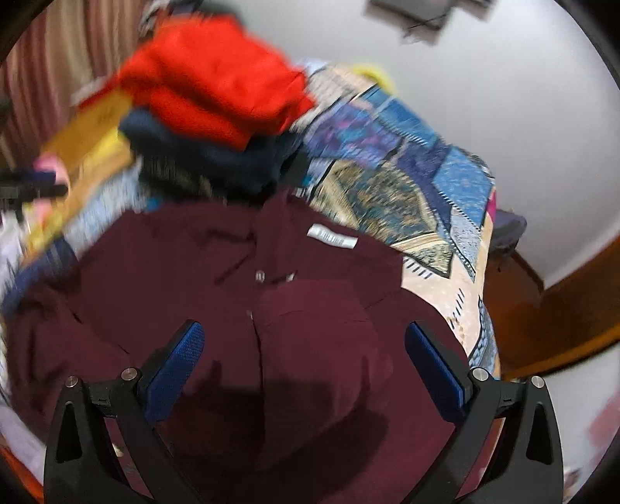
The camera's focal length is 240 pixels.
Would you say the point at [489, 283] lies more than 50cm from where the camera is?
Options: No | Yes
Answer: Yes
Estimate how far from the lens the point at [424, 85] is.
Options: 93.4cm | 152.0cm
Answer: 93.4cm
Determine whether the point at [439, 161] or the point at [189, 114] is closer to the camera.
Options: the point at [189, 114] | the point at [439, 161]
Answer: the point at [189, 114]
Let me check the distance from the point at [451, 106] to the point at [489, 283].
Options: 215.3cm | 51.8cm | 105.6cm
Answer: 105.6cm
